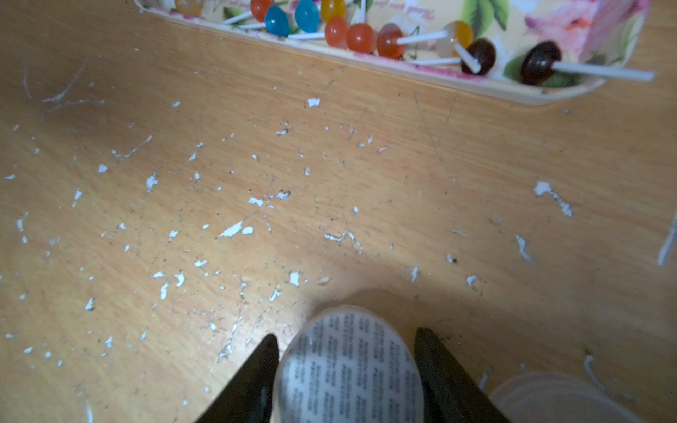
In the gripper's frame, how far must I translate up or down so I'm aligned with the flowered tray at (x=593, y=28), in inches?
4 inches up.
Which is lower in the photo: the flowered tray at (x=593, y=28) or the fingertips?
The fingertips.
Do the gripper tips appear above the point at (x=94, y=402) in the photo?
Yes.
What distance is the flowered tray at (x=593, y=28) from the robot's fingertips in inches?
6 inches.
